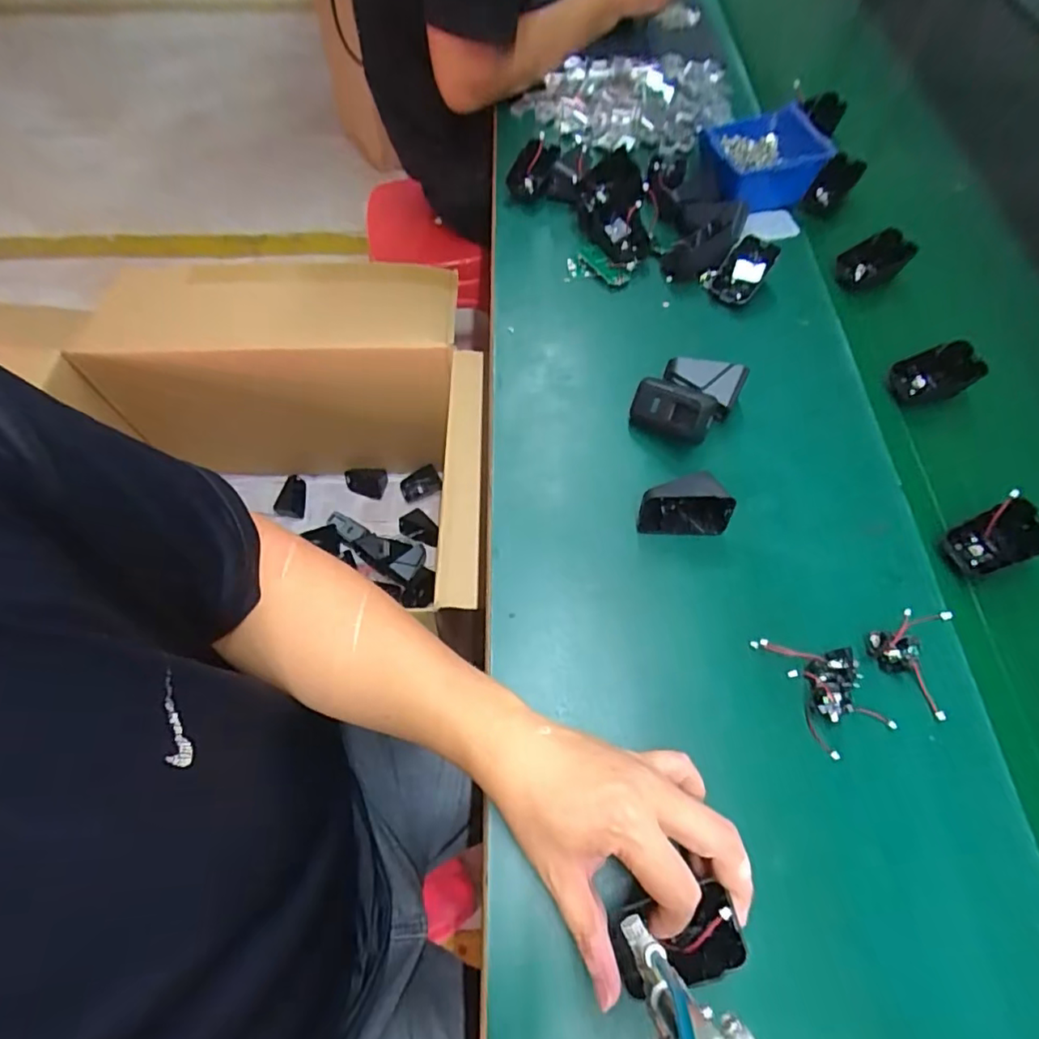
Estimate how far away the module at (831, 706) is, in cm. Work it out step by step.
Opposite edges: (759, 638), (841, 757)
Real size ≈ 10.0 cm
Size in the image = √((841 − 759)² + (757 − 638)²) = 145 px
Focal length ≈ 570 px
Distance = focal length × real size / size in the image = 570 × 10.0 / 145 = 39.3 cm
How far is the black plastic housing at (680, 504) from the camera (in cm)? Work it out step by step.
Opposite edges: (640, 504), (735, 504)
Real size ≈ 7.7 cm
Size in the image = 735 − 640 = 95 px
Distance = focal length × real size / size in the image = 570 × 7.7 / 95 = 46.2 cm
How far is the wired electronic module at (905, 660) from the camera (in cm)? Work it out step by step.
Opposite edges: (939, 611), (939, 721)
Real size ≈ 7.8 cm
Size in the image = 721 − 611 = 110 px
Distance = focal length × real size / size in the image = 570 × 7.8 / 110 = 40.4 cm
